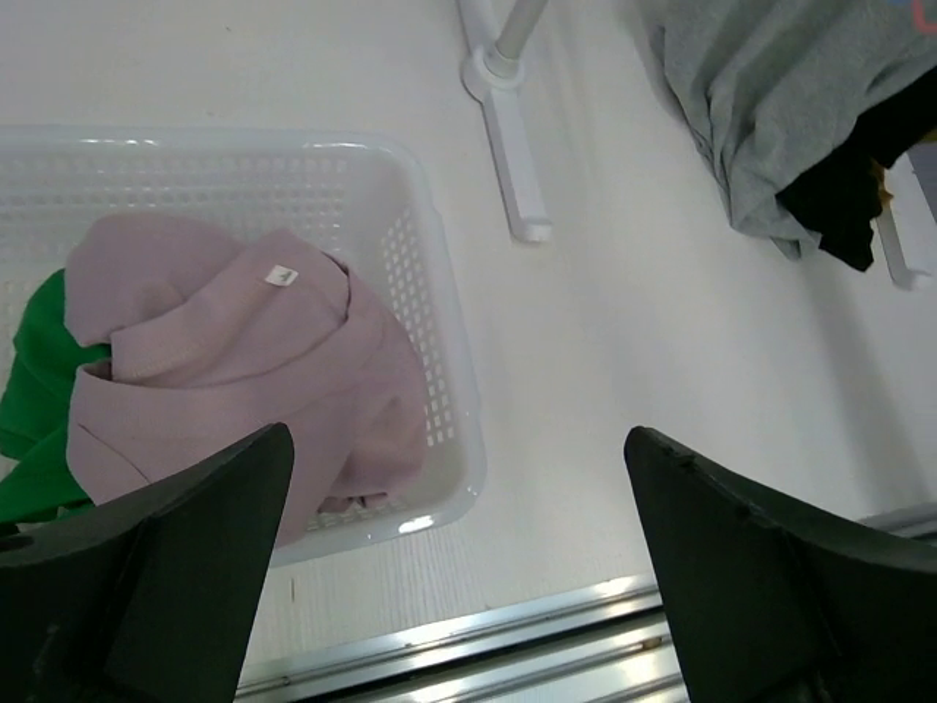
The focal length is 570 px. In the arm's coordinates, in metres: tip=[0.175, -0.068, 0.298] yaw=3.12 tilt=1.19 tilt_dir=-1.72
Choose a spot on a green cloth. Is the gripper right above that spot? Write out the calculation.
Green cloth: at (32, 388)
Where the gripper would land: (365, 487)
Offset right in the image: about -0.182 m
Offset up in the image: about 0.048 m
Image right, in the arm's axes = (cos(yaw), sin(yaw)) = (cos(3.12), sin(3.12)) = (-1.000, 0.022)
Image up, in the arm's axes = (-sin(yaw), cos(yaw)) = (-0.022, -1.000)
Move = offset right * image right + offset up * image up = -0.182 * (-1.000, 0.022) + 0.048 * (-0.022, -1.000) = (0.181, -0.052) m
New position = tip + move = (0.175, -0.068) + (0.181, -0.052) = (0.356, -0.120) m
Length of the move = sqrt(0.181^2 + (-0.052)^2) = 0.188 m
Lined up (within 0.02 m)? 0.188 >= 0.02, so no
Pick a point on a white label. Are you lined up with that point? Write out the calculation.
White label: at (274, 274)
Where the gripper would land: (365, 487)
Offset right in the image: about -0.061 m
Offset up in the image: about 0.115 m
Image right, in the arm's axes = (cos(yaw), sin(yaw)) = (cos(3.12), sin(3.12)) = (-1.000, 0.022)
Image up, in the arm's axes = (-sin(yaw), cos(yaw)) = (-0.022, -1.000)
Move = offset right * image right + offset up * image up = -0.061 * (-1.000, 0.022) + 0.115 * (-0.022, -1.000) = (0.058, -0.116) m
New position = tip + move = (0.175, -0.068) + (0.058, -0.116) = (0.233, -0.184) m
Length of the move = sqrt(0.058^2 + (-0.116)^2) = 0.130 m
Lined up (within 0.02 m)? 0.130 >= 0.02, so no
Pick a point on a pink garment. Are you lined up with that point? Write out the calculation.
Pink garment: at (234, 366)
Where the gripper would land: (365, 487)
Offset right in the image: about -0.074 m
Offset up in the image: about 0.053 m
Image right, in the arm's axes = (cos(yaw), sin(yaw)) = (cos(3.12), sin(3.12)) = (-1.000, 0.022)
Image up, in the arm's axes = (-sin(yaw), cos(yaw)) = (-0.022, -1.000)
Move = offset right * image right + offset up * image up = -0.074 * (-1.000, 0.022) + 0.053 * (-0.022, -1.000) = (0.073, -0.055) m
New position = tip + move = (0.175, -0.068) + (0.073, -0.055) = (0.248, -0.123) m
Length of the move = sqrt(0.073^2 + (-0.055)^2) = 0.091 m
Lined up (within 0.02 m)? 0.091 >= 0.02, so no
